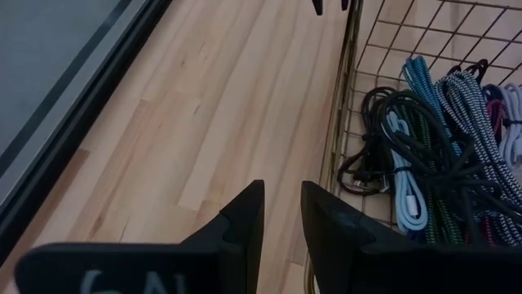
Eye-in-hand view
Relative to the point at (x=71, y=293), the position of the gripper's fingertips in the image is higher.
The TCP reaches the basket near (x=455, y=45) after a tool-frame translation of 23.6 centimetres right, 6.7 centimetres up and 26.4 centimetres forward.
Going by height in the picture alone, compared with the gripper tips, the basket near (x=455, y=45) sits higher.
